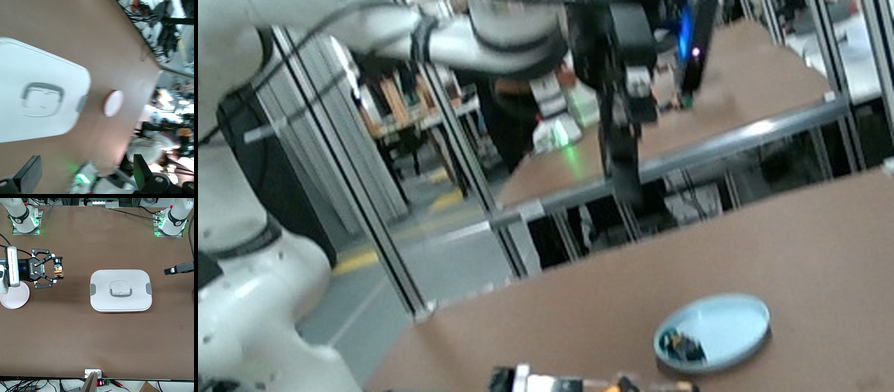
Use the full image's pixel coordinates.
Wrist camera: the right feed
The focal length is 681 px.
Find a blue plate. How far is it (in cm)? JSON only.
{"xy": [711, 332], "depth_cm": 105.8}
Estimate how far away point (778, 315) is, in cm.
105.1
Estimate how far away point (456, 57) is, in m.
0.732
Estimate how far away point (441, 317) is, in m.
1.562
